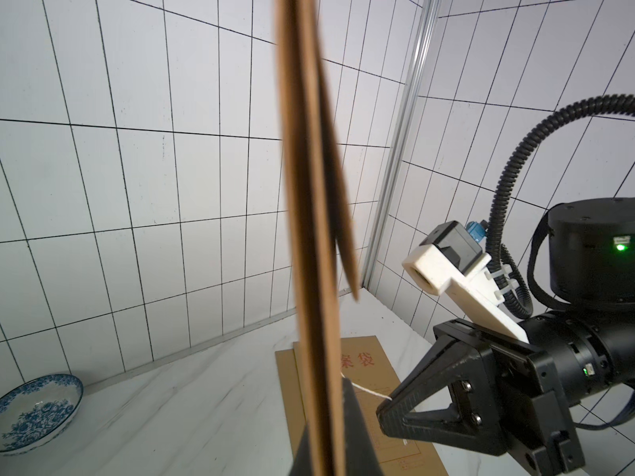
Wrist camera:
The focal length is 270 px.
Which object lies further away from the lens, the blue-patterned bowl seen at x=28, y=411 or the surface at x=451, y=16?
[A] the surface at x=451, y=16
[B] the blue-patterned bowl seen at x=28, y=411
A
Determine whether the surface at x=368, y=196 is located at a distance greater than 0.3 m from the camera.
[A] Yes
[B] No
A
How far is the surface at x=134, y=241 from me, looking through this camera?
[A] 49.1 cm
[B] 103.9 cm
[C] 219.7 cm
A
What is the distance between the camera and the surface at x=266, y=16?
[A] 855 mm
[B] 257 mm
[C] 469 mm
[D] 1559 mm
C
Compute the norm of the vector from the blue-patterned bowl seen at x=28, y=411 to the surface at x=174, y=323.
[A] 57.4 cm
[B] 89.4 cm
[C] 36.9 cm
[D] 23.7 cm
D
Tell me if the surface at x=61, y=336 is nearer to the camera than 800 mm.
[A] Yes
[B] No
A
